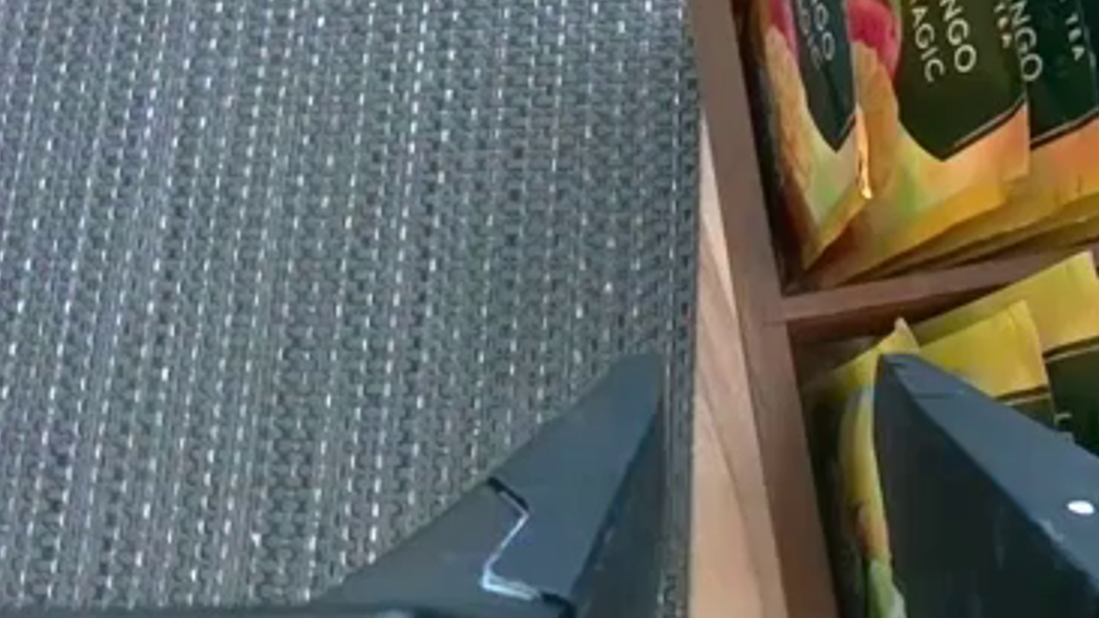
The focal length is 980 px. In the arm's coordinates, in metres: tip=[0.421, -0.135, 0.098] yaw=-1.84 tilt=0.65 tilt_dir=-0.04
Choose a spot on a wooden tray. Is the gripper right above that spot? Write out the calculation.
Wooden tray: at (761, 349)
Where the gripper would land: (818, 446)
Offset right in the picture ≈ -0.010 m
Offset up in the picture ≈ 0.016 m
Picture right, in the arm's axes = (cos(yaw), sin(yaw)) = (cos(-1.84), sin(-1.84)) = (-0.266, -0.964)
Picture up, in the arm's axes = (-sin(yaw), cos(yaw)) = (0.964, -0.266)
Move = offset right · picture right + offset up · picture up = -0.010 · (-0.266, -0.964) + 0.016 · (0.964, -0.266) = (0.018, 0.005) m
New position = tip + move = (0.421, -0.135) + (0.018, 0.005) = (0.439, -0.130) m
Distance to move = √(0.018² + 0.005²) = 0.019 m
Lined up (within 0.02 m)? 0.019 < 0.02, so yes
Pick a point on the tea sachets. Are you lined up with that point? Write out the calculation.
Tea sachets: at (1019, 7)
Where the gripper would land: (818, 446)
Offset right in the picture ≈ 0.034 m
Offset up in the picture ≈ 0.065 m
Picture right, in the arm's axes = (cos(yaw), sin(yaw)) = (cos(-1.84), sin(-1.84)) = (-0.266, -0.964)
Picture up, in the arm's axes = (-sin(yaw), cos(yaw)) = (0.964, -0.266)
Move = offset right · picture right + offset up · picture up = 0.034 · (-0.266, -0.964) + 0.065 · (0.964, -0.266) = (0.054, -0.050) m
New position = tip + move = (0.421, -0.135) + (0.054, -0.050) = (0.475, -0.185) m
Distance to move = √(0.054² + (-0.050)²) = 0.074 m
Lined up (within 0.02 m)? 0.074 ≥ 0.02, so no
